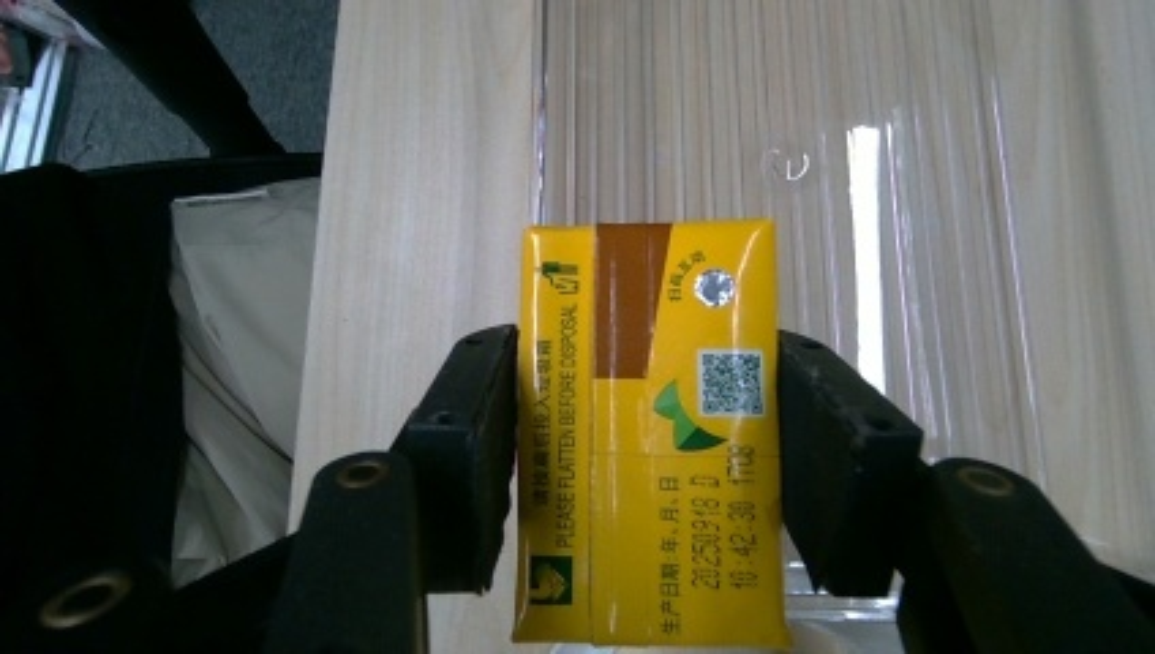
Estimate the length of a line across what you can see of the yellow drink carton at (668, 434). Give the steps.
Actual size ≈ 3.2 cm
Opposite edges: (518, 434), (777, 434)
Size in the image = 777 - 518 = 259 px
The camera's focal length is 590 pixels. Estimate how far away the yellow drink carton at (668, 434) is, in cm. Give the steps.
Distance = focal length · actual size / size in the image = 590 · 3.2 / 259 = 7.3 cm
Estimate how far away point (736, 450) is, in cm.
7.2
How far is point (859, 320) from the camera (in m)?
0.203
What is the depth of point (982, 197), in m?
0.208
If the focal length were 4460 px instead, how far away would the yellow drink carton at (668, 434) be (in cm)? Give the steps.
Distance = focal length · actual size / size in the image = 4460 · 3.2 / 259 = 55.1 cm
